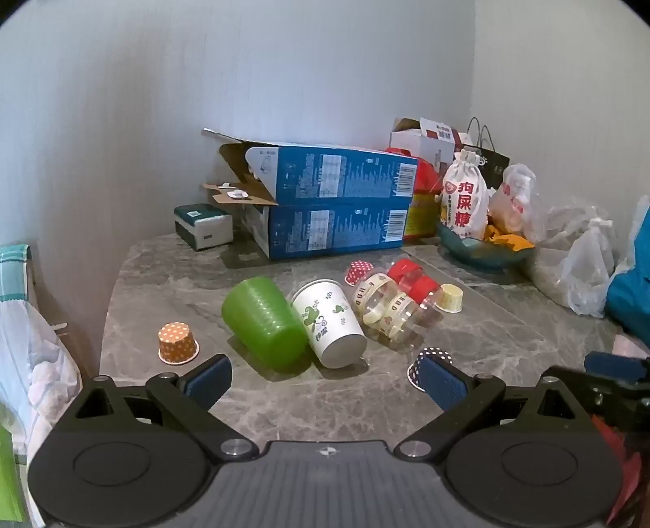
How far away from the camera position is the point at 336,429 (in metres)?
0.242

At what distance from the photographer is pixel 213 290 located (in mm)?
429

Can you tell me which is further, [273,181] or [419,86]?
[419,86]

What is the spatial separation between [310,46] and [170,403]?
0.803 metres

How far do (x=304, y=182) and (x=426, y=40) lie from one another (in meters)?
0.750

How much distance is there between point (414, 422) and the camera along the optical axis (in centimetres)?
25.2

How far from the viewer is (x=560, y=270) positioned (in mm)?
469

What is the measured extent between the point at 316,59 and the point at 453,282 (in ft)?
2.039

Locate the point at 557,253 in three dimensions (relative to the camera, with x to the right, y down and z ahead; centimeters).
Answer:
(50.4, -7.6, 50.9)

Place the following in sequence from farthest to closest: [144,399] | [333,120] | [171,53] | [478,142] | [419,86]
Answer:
[478,142] → [419,86] → [333,120] → [171,53] → [144,399]

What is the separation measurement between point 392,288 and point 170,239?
0.499 metres

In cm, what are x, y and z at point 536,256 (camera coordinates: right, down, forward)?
(45.4, -7.0, 53.3)

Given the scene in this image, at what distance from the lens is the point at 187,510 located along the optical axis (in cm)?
3.8

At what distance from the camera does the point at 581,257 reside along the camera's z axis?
466 millimetres

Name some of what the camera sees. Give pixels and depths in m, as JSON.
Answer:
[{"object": "marble table", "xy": [507, 337], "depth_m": 0.378}, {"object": "green plastic cup", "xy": [264, 320], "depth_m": 0.286}, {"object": "white paper cup", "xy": [331, 320], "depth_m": 0.295}]

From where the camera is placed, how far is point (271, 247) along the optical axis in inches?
20.44

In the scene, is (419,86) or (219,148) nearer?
(219,148)

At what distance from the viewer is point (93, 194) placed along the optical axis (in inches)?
19.56
